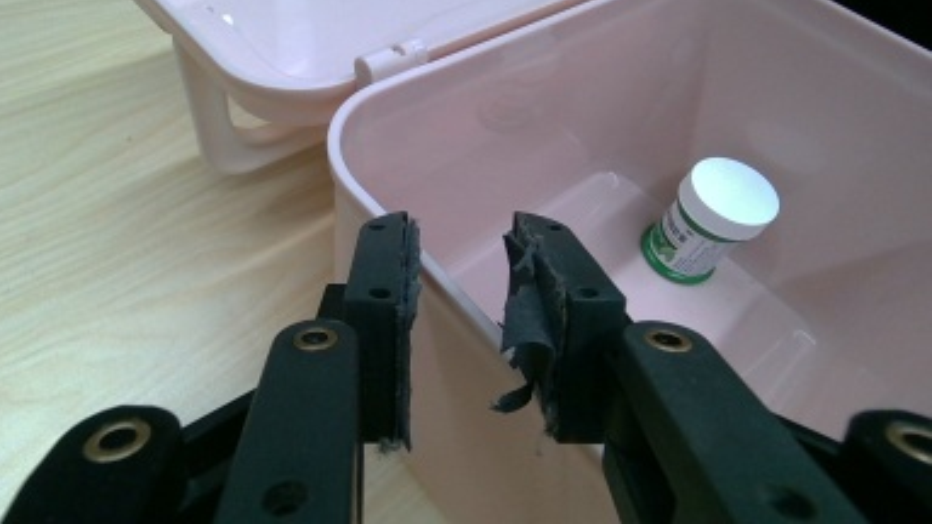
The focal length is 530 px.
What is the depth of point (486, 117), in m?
0.18
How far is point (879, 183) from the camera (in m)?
0.22
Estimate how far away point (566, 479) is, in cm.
8.8
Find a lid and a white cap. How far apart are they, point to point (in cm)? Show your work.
Lid: pixel (290, 8), depth: about 22.8 cm
White cap: pixel (726, 195), depth: about 23.7 cm
Gap across the image: about 21.1 cm
Depth gap = 23.7 - 22.8 = 0.9 cm
Distance = sqrt(gap across the image^2 + depth gap^2) = sqrt(21.1^2 + 0.9^2) = 21.1 cm
